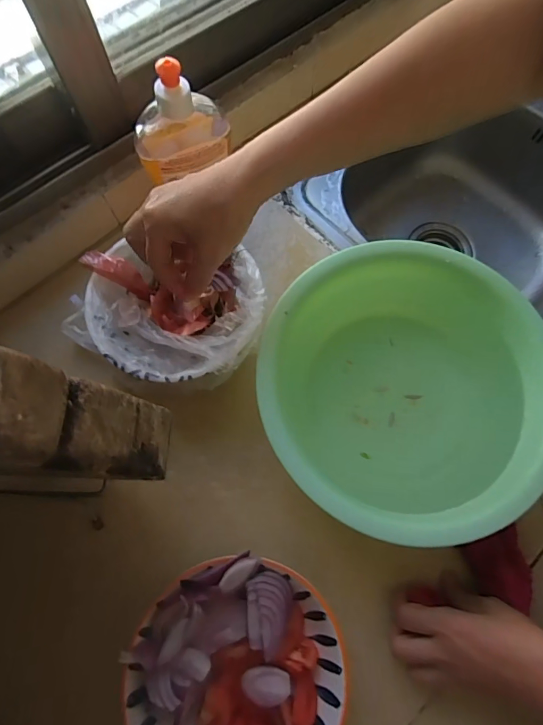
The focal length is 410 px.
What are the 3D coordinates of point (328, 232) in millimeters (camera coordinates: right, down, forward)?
(75, -166, 515)

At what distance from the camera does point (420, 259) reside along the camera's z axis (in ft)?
1.307

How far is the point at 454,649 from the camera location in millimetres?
323

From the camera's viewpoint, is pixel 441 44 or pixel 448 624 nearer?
pixel 441 44

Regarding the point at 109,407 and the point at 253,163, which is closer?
the point at 109,407

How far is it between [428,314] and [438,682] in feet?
1.095

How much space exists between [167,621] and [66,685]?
152 millimetres

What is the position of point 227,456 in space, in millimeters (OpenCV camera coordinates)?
(-44, 97, 426)

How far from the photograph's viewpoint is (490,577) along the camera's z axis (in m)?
0.356

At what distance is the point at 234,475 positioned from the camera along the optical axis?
0.424 metres

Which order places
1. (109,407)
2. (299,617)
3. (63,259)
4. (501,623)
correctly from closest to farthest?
(109,407) → (501,623) → (299,617) → (63,259)

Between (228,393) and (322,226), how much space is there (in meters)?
0.248

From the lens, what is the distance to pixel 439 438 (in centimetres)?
40.4

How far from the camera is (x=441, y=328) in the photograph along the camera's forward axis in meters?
0.434

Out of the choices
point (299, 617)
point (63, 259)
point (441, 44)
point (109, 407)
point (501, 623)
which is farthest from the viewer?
point (63, 259)

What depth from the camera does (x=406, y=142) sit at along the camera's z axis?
0.303 meters

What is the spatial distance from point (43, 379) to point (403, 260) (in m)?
0.337

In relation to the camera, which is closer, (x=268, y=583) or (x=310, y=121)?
(x=310, y=121)

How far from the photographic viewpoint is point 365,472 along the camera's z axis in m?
0.388

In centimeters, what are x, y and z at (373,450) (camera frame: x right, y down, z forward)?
(10.3, 8.7, 40.2)

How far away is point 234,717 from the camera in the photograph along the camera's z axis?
1.088 ft

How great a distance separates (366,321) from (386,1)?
18.61 inches

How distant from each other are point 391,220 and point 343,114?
47.2 centimetres
